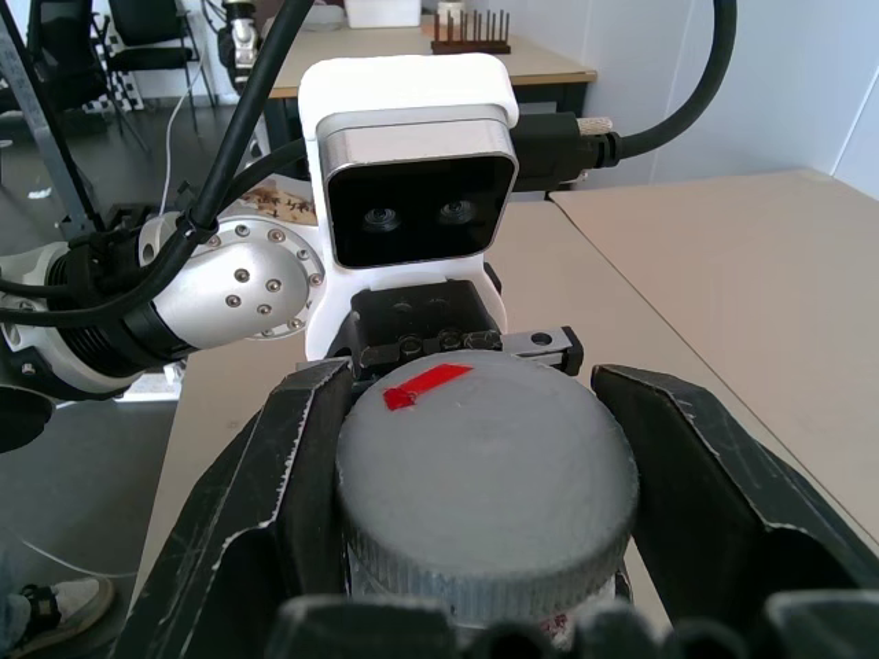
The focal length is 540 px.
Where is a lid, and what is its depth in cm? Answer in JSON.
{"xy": [484, 483], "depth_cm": 7.6}
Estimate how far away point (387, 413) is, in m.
0.09
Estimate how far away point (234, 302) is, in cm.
20.0
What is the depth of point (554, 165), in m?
0.13
